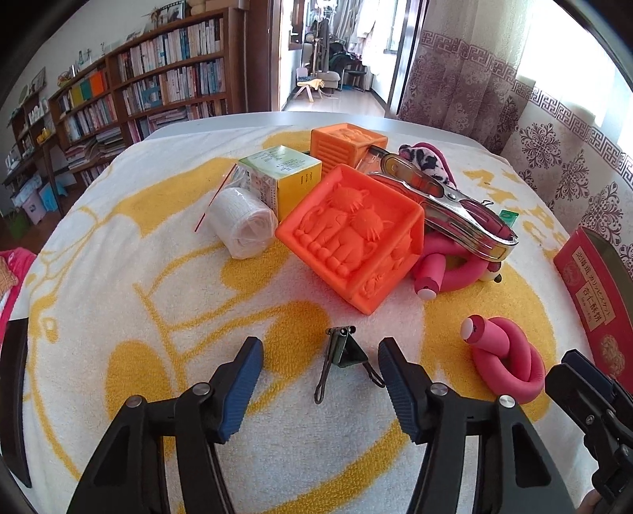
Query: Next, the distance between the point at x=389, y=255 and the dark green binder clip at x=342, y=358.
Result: Approx. 55 mm.
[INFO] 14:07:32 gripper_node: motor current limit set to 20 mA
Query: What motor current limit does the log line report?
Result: The log line reports a motor current limit of 20 mA.
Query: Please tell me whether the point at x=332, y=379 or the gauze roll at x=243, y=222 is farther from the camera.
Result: The gauze roll at x=243, y=222.
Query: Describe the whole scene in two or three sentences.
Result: A table covered with a white and yellow patterned cloth holds a group of small objects, including orange cubes with raised designs, a white roll, a binder clip and pink twisted pieces. Black gripper jaws reach in from the bottom edge. Behind the table are shelves full of books, an open doorway and a patterned curtain by a bright window.
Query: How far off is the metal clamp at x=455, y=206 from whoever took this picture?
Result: Approx. 128 mm.
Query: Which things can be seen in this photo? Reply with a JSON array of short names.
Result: ["orange cubes", "small yellow and green box", "white roll", "binder clip", "shiny metal object", "pink twisted foam pieces", "red box", "patterned cloth", "bookshelves", "curtain", "black gripper jaws"]
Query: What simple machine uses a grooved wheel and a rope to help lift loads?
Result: A pulley
